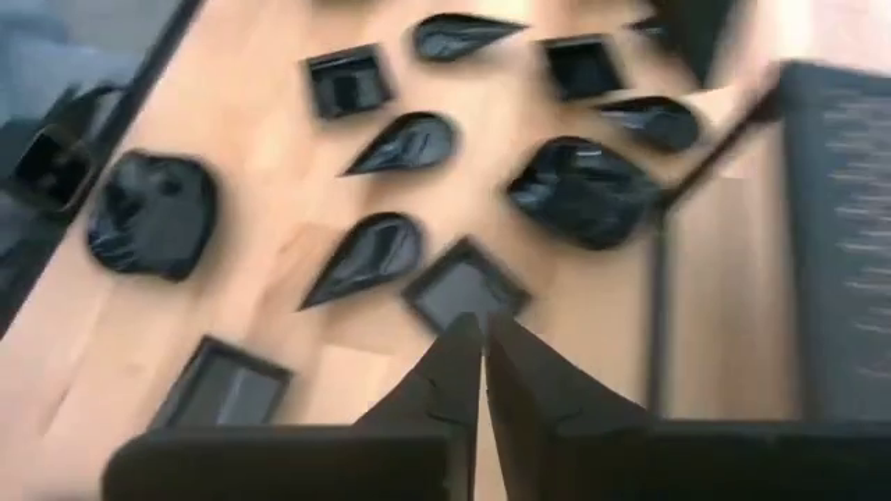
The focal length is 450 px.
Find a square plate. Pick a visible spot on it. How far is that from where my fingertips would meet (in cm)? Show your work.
Where the fingertips would meet: pixel (485, 332), depth: about 10.9 cm
Square plate: pixel (462, 285), depth: about 29.3 cm
Ahead = object depth - fingertip depth = 29.3 - 10.9 = 18.4 cm
Right of the fingertips: about 0.3 cm
Down from the fingertips: about 0.1 cm
Distance = sqrt(ahead^2 + right^2 + down^2) = sqrt(18.4^2 + 0.3^2 + 0.1^2) = 18.4 cm
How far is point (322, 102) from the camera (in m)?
0.349
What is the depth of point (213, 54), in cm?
37.7
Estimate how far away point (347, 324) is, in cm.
28.9
